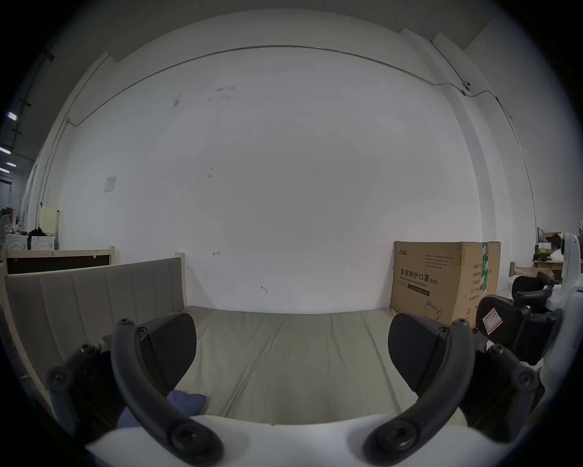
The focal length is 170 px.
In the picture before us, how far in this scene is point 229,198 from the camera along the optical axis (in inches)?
43.47

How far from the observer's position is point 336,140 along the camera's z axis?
44.70 inches

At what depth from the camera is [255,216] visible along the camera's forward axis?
110.5 centimetres

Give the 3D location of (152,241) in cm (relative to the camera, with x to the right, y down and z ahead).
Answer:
(-109.8, 5.9, 107.2)

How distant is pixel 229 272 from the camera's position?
1083 millimetres

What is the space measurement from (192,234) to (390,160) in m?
1.58

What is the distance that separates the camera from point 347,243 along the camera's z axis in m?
1.11

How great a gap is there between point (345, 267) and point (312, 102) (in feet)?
4.32

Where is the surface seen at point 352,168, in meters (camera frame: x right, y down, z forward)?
(0.438, -0.472, 1.131)

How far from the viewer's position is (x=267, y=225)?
110.4cm

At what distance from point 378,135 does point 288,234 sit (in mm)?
1080

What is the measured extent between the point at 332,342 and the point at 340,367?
0.19 meters

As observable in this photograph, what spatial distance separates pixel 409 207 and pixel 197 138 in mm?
1762

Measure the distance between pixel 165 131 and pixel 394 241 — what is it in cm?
214.0

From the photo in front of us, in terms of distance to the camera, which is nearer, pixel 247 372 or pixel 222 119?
pixel 247 372

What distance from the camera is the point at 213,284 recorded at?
1.07 metres

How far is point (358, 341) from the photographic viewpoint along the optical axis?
0.69 meters

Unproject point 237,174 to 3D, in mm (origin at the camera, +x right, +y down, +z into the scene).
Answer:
(-372, -416, 1112)

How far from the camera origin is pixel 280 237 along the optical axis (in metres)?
1.10

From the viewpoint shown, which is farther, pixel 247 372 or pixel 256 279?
pixel 256 279

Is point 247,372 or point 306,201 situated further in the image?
point 306,201
